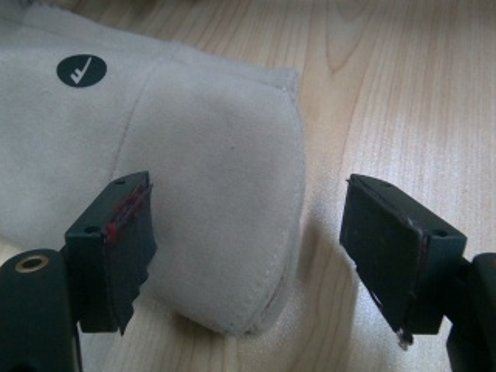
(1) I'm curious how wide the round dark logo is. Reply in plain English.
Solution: The true width of the round dark logo is 0.7 in.
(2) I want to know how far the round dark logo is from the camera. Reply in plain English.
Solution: The range from the camera to the round dark logo is 4.5 in.
